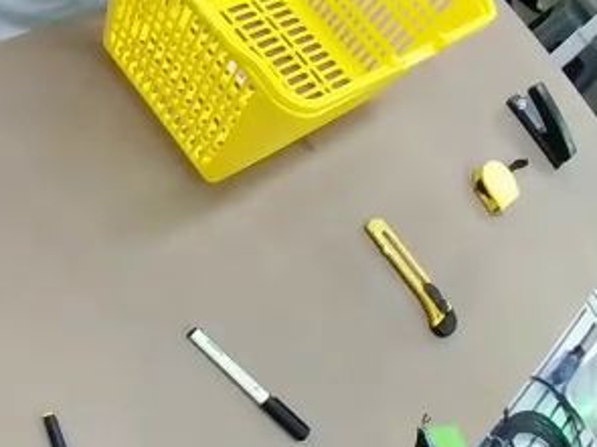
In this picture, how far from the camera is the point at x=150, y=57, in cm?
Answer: Roughly 63.5 cm.
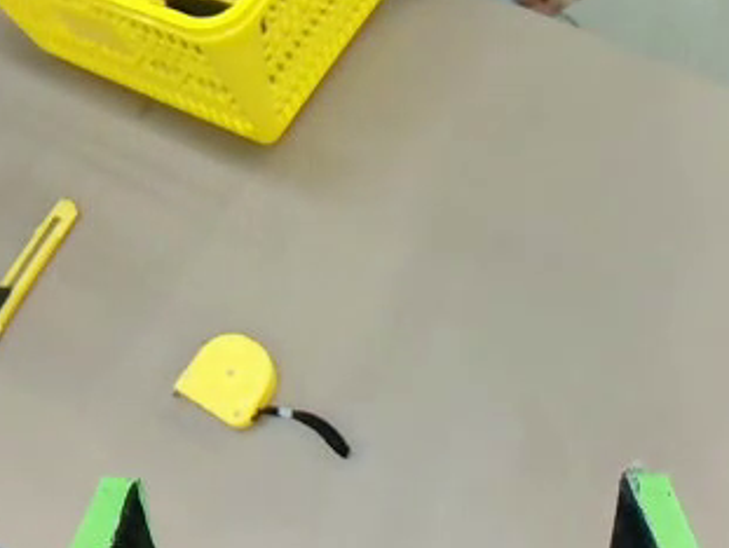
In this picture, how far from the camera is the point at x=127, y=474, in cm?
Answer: Roughly 57.4 cm.
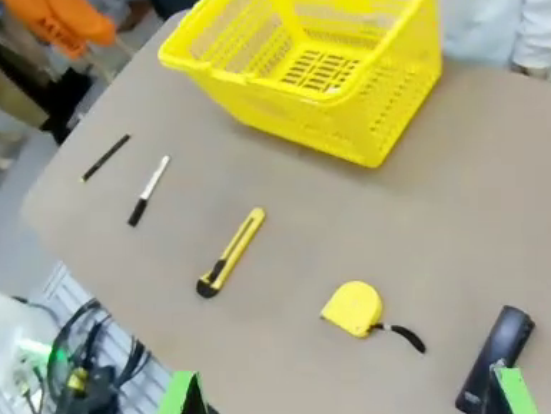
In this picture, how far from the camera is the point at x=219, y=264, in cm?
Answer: Roughly 71.1 cm.
